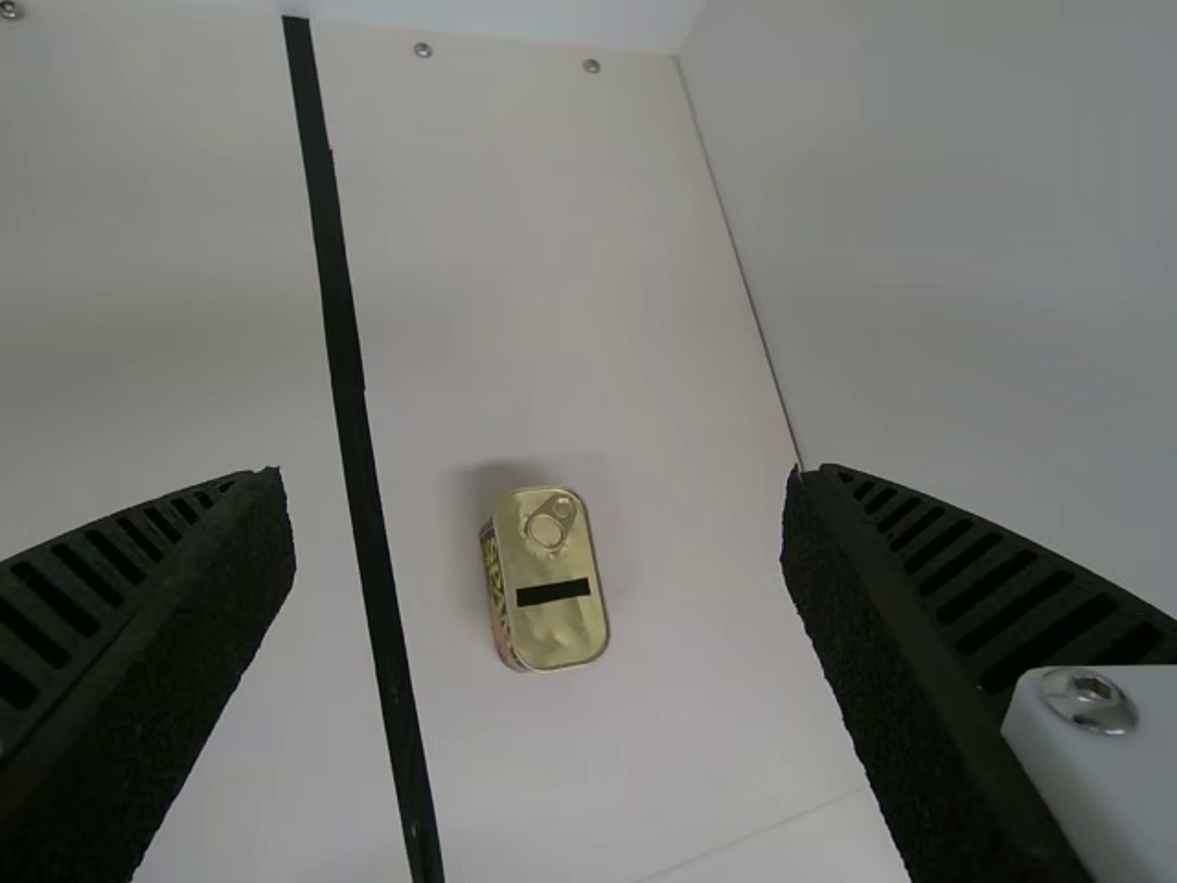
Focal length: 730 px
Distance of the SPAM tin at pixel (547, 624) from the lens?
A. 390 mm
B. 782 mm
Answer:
A
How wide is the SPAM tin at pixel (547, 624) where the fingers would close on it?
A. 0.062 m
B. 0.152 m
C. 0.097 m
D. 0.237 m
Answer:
A
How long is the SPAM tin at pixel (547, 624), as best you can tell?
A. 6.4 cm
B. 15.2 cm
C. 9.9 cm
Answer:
C
